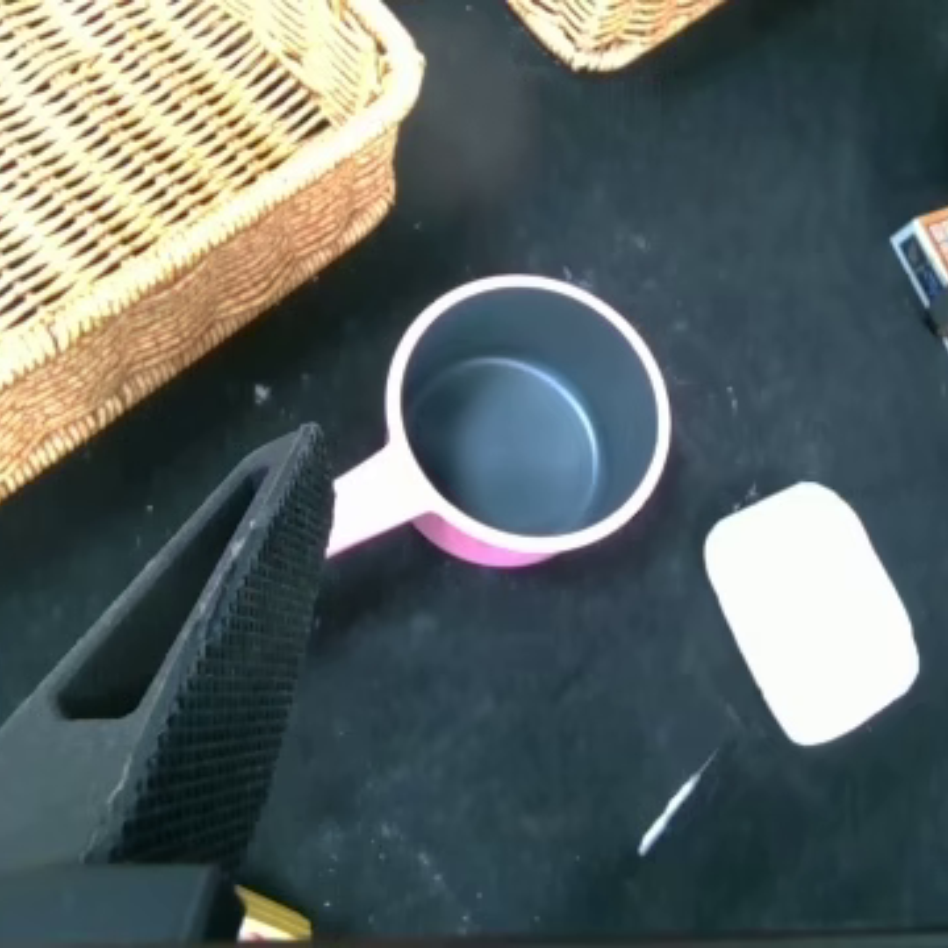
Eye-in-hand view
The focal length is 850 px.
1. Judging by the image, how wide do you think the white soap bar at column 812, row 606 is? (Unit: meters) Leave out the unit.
0.06
